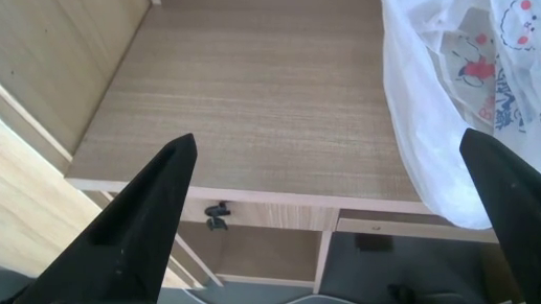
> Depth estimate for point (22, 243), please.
72.7 centimeters
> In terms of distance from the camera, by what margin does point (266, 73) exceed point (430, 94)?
18.2 centimeters
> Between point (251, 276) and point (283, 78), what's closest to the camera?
Point (283, 78)
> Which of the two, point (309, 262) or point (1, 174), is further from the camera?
Point (309, 262)
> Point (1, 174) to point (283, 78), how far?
37.1 centimeters
